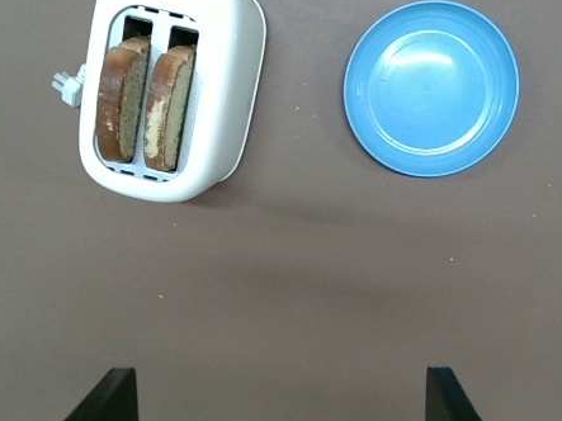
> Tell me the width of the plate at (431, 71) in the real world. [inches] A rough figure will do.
8 inches
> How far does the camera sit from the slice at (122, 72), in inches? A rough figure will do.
15 inches
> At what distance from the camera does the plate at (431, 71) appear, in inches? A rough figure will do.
22 inches
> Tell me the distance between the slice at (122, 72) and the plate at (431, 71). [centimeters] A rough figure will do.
34 centimeters
